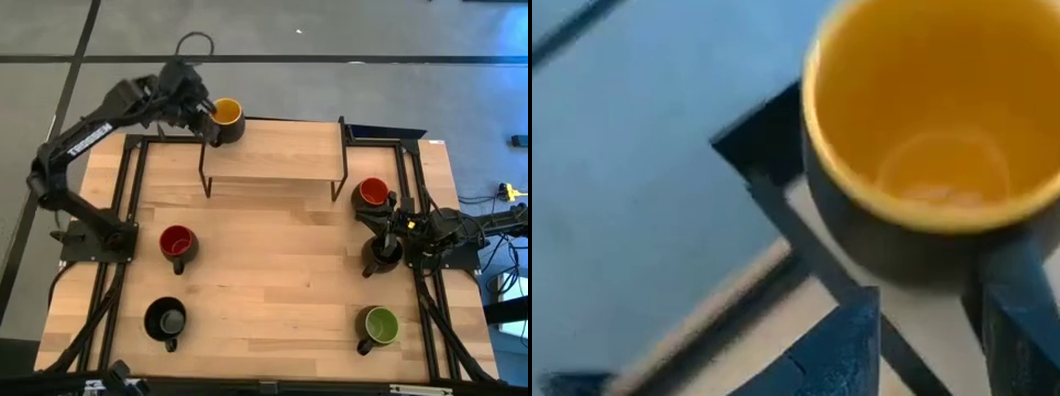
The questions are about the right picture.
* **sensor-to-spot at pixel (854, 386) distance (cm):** 6.9
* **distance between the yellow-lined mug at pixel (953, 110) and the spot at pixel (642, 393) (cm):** 30.3
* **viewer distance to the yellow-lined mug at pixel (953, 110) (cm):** 20.7
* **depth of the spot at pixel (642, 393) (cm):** 39.5
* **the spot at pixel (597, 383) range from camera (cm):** 41.3
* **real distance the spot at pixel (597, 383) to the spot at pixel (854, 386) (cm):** 39.0
